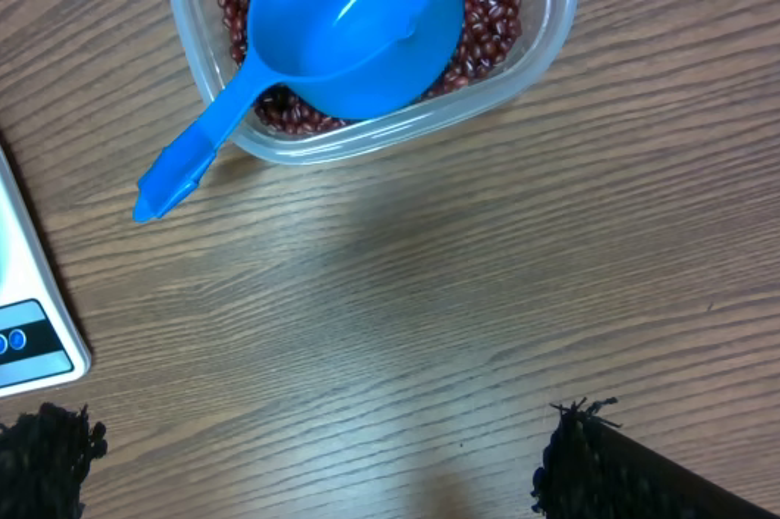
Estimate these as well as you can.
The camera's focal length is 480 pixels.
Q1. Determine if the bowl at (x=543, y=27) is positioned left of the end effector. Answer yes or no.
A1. No

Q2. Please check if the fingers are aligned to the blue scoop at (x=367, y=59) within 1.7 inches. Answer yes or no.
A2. No

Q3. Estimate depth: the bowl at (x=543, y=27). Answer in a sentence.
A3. In camera coordinates, the bowl at (x=543, y=27) has a depth of 7.5 inches.

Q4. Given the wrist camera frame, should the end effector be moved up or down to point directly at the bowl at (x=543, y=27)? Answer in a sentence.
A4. To point right at the bowl at (x=543, y=27), the image-frame shift for the gripper is up.

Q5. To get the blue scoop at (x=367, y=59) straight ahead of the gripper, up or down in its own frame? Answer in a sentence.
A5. In the gripper's own frame, pointing straight at the blue scoop at (x=367, y=59) requires the gripper to move up.

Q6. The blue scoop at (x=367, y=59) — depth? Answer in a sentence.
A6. The camera sees the blue scoop at (x=367, y=59) at a depth of 6.8 inches.

